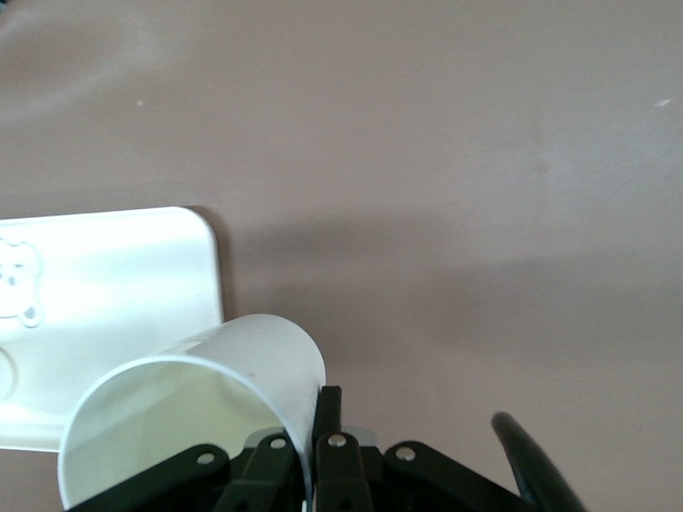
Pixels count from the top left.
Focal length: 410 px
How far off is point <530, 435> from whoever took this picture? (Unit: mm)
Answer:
304mm
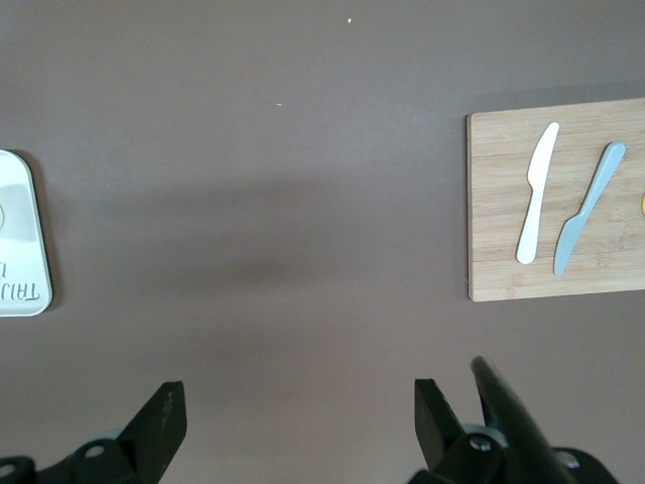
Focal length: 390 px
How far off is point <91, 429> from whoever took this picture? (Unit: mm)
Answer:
571mm
